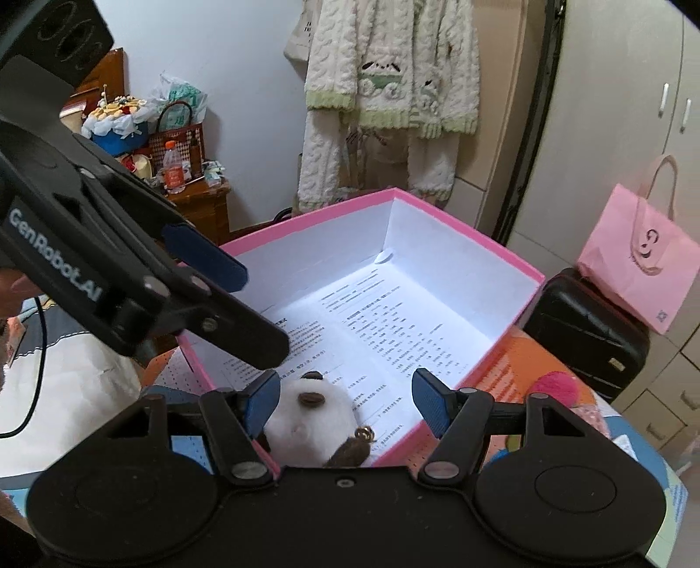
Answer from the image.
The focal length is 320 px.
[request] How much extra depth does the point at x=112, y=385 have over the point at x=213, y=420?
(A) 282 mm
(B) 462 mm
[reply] B
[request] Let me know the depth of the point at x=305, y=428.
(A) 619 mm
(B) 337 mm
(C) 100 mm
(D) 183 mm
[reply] D
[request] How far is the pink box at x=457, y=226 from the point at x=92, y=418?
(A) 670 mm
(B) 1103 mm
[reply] A
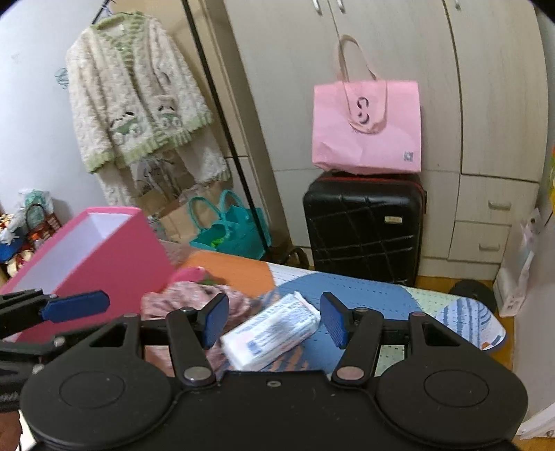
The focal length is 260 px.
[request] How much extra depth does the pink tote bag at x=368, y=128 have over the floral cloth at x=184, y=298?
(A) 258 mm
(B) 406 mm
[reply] B
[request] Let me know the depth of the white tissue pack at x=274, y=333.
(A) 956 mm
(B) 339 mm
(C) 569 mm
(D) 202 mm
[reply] D
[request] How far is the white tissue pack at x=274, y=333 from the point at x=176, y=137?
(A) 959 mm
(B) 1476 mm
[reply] A
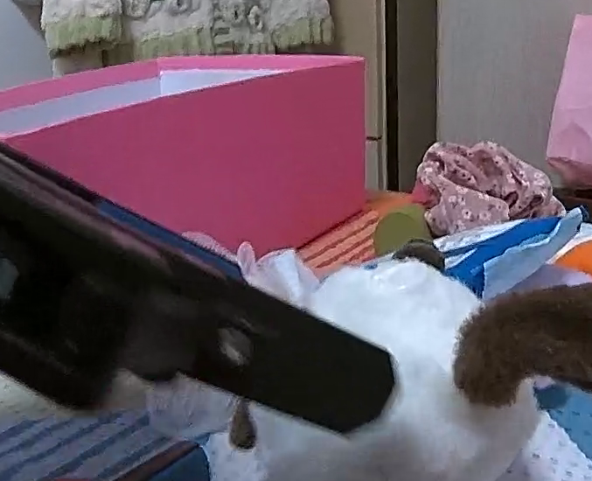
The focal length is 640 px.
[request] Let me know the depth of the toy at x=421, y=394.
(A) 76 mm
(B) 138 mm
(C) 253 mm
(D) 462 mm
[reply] B
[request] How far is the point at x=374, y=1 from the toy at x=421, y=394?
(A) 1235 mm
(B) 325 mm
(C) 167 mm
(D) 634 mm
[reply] A
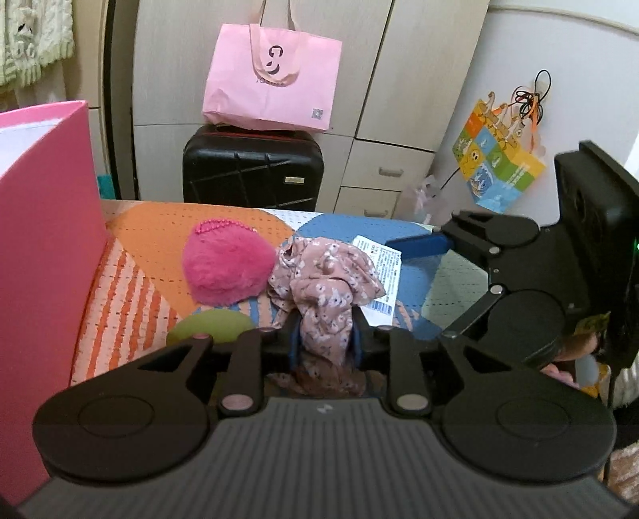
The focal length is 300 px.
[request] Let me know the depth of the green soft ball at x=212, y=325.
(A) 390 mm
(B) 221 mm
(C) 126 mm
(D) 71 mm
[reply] C
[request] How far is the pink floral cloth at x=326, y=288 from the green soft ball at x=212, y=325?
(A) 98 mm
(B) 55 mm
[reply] B
